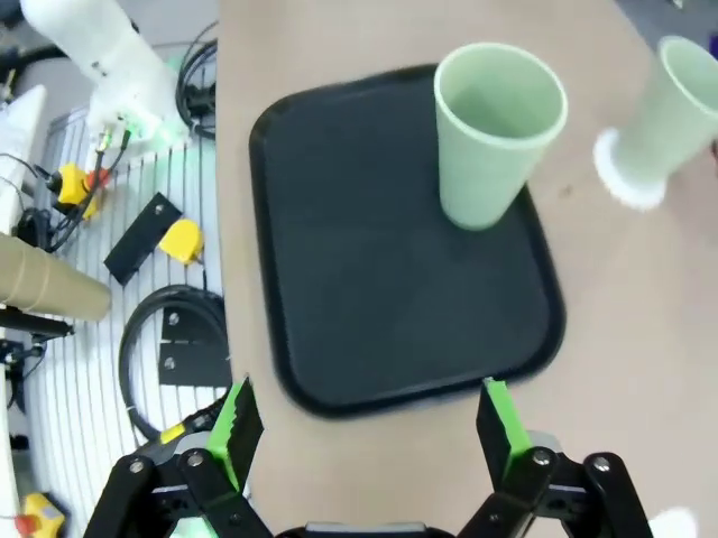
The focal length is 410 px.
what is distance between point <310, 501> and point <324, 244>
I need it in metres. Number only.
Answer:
0.238
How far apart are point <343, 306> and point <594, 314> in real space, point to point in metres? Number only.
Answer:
0.235
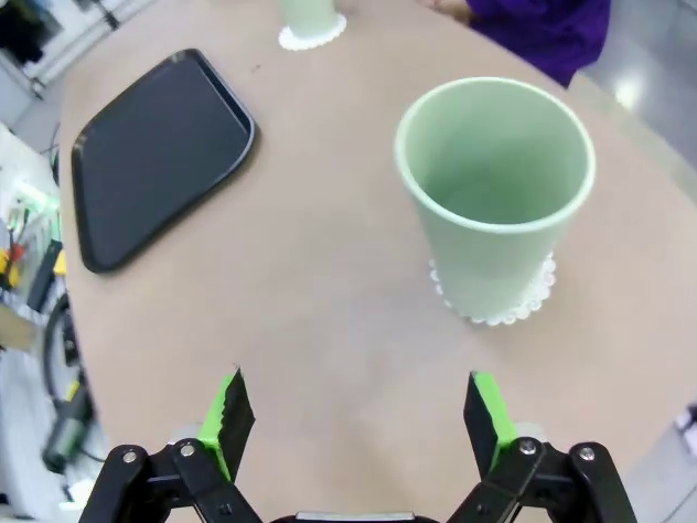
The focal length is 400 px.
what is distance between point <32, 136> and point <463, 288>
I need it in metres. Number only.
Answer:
3.732
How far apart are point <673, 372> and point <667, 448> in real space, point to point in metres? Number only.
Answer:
0.062
